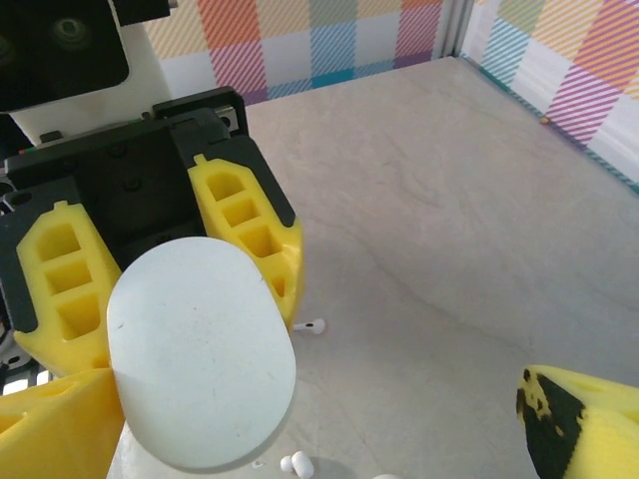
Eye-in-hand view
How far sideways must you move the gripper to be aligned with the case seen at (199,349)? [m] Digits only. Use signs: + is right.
-0.028
